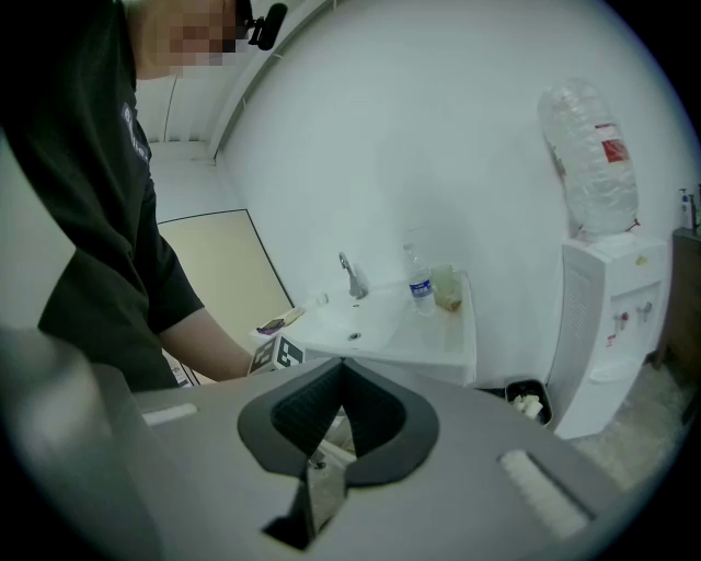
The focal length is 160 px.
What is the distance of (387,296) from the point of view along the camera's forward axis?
2.558 feet

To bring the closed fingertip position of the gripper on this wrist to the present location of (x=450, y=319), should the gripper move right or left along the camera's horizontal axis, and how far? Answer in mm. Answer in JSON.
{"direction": "right", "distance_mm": 294}

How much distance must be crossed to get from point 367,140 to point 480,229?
0.638 meters

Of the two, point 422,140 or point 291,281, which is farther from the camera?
point 291,281

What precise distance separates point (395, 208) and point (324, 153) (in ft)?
1.717

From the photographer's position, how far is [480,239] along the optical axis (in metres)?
0.538

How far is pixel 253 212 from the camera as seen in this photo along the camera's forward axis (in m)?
1.366

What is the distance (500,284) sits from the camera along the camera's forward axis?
1.750 ft

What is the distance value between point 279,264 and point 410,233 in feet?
3.584

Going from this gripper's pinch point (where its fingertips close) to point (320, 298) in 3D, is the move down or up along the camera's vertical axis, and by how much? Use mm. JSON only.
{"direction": "down", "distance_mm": 86}

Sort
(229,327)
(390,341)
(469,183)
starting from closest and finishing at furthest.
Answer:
(390,341) < (469,183) < (229,327)

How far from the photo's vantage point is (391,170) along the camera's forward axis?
645 mm

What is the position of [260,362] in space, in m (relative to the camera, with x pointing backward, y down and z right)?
(-0.215, 0.128, -0.132)

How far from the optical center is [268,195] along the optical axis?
1.170 meters

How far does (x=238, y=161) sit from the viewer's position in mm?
1305

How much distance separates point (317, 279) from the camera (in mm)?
1144

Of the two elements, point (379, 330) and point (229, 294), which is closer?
point (379, 330)

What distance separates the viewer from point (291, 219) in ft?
3.615

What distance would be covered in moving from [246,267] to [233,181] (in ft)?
3.501

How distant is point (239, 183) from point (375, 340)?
6.223ft

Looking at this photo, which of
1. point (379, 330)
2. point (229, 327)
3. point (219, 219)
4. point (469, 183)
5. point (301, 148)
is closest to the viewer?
point (469, 183)

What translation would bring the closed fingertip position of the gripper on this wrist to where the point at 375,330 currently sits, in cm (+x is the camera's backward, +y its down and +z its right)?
(-64.6, 19.8, 13.4)

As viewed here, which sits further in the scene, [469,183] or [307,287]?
[307,287]

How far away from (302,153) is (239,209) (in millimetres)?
949

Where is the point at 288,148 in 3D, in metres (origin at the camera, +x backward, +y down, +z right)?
(-0.916, -0.875, -0.404)

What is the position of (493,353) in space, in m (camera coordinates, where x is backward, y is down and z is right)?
(-0.607, 0.371, 0.708)

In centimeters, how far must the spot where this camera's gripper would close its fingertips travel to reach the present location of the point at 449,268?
58.0
